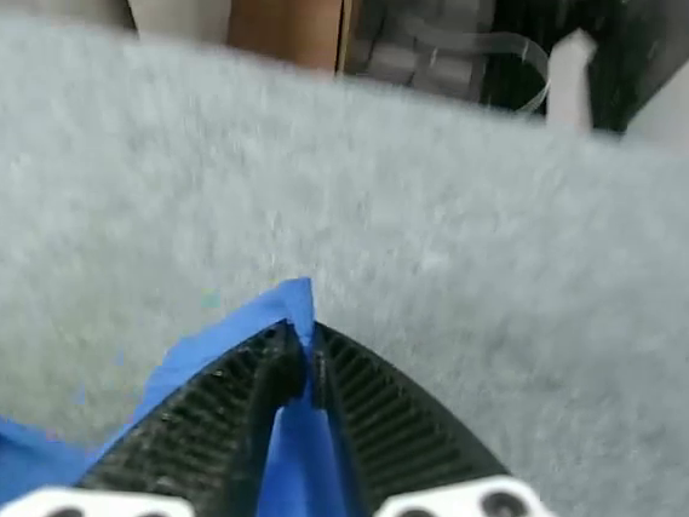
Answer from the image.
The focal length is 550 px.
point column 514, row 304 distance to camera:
0.29 m
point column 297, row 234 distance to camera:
0.30 m
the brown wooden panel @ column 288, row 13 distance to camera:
0.76 m
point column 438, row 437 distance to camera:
0.09 m
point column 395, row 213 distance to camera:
0.30 m
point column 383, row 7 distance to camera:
0.91 m
